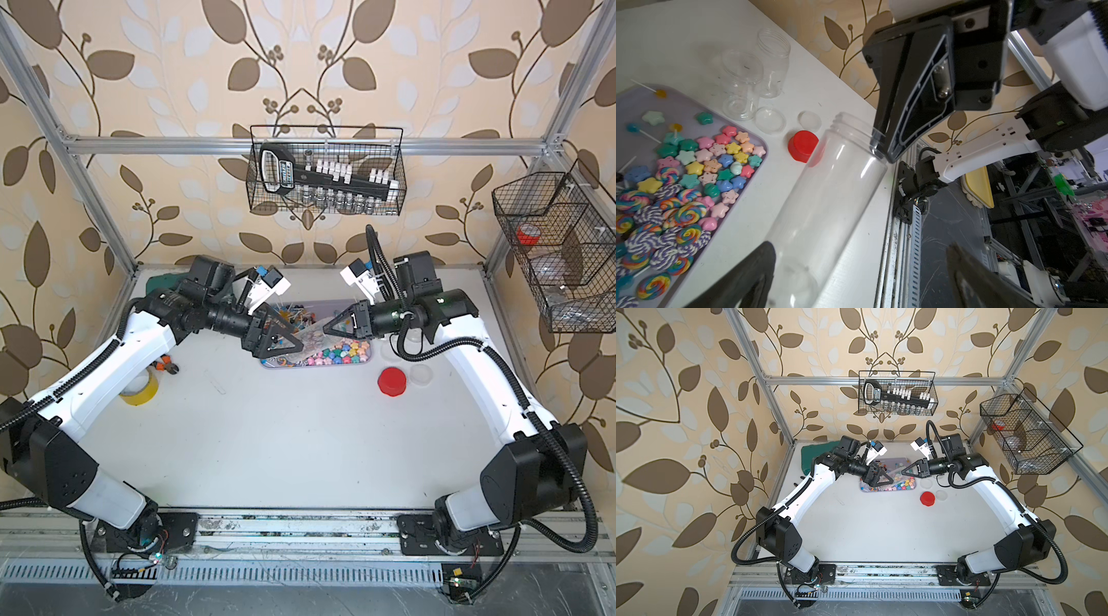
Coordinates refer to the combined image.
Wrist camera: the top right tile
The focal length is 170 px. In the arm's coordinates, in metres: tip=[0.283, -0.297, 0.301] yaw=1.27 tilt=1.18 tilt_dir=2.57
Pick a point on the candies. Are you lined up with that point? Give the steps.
Candies: pixel (696, 173)
Going straight down, the gripper lands at: (770, 275)
Offset right in the image ≈ -0.154 m
Offset up in the image ≈ 0.126 m
Image right, in the arm's axes = (cos(yaw), sin(yaw)) = (cos(1.27), sin(1.27)) = (0.296, 0.955)
Image up, in the arm's axes = (-sin(yaw), cos(yaw)) = (-0.955, 0.296)
Move = offset right × image right + offset up × image up = -0.154 × (0.296, 0.955) + 0.126 × (-0.955, 0.296) = (-0.166, -0.110) m
Goal = tip + move = (0.283, -0.297) + (-0.166, -0.110) = (0.117, -0.407) m
Length of the move = √((-0.166)² + (-0.110)²) = 0.199 m
Lined up (within 0.02 m)? 0.199 ≥ 0.02, so no
